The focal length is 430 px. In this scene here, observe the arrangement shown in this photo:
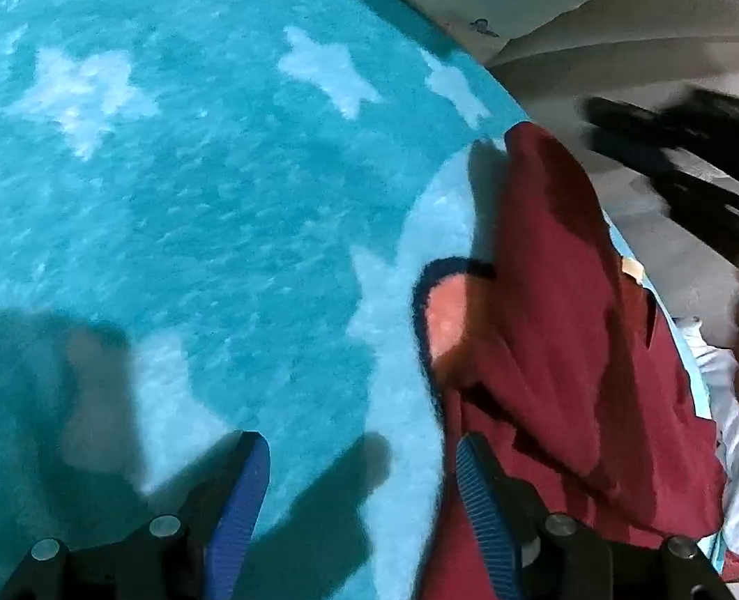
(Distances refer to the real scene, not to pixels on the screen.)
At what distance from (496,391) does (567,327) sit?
0.195 feet

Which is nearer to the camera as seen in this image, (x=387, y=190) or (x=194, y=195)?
(x=194, y=195)

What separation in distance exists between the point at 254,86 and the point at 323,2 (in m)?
0.10

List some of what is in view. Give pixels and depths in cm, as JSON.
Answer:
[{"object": "fluffy blue blanket", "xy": [123, 209], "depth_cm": 12.3}]

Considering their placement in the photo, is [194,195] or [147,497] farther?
[194,195]

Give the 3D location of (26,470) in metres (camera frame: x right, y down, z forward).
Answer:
(-0.097, 0.046, 0.084)

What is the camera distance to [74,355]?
4.06 inches

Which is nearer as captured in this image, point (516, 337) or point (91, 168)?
point (91, 168)

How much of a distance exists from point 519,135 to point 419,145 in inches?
2.85

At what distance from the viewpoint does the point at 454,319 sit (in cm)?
19.3

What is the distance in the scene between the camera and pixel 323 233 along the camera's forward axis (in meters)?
0.17

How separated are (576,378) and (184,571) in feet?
0.60

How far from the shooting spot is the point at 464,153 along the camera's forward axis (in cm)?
24.8

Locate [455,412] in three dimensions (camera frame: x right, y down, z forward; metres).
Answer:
(0.036, 0.046, 0.171)

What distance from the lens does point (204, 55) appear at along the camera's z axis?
0.513 feet

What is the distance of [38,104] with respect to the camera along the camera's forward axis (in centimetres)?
10.8

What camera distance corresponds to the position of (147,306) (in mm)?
121

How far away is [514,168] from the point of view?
0.761 feet
